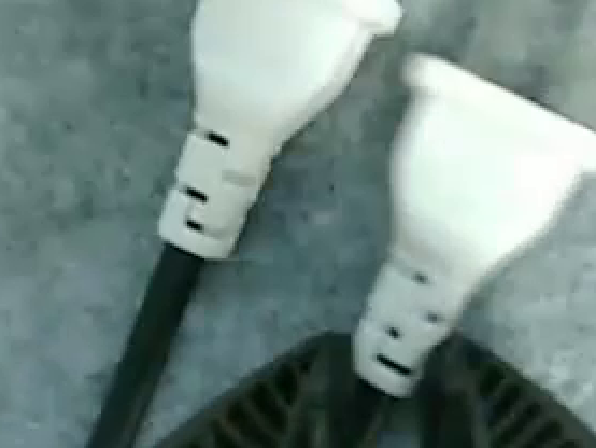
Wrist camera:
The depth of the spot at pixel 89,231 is 142 mm.
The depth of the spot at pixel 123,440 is 143 mm.
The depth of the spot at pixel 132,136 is 138 mm.
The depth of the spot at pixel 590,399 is 125 mm.
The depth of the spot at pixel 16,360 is 148 mm.
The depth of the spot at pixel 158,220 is 139 mm.
